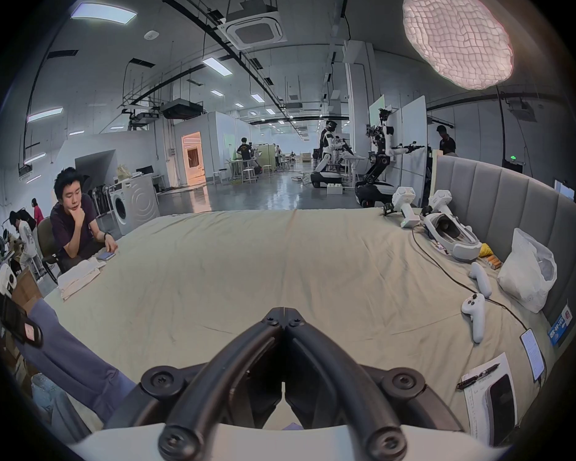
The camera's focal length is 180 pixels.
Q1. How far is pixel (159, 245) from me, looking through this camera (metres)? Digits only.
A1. 0.66

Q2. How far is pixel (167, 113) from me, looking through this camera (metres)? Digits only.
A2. 4.55

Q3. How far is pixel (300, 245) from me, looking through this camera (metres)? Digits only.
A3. 0.61

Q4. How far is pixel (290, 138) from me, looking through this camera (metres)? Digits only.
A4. 6.21

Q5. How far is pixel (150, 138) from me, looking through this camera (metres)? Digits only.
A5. 5.04

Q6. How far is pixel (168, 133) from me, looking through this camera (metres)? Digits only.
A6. 5.42

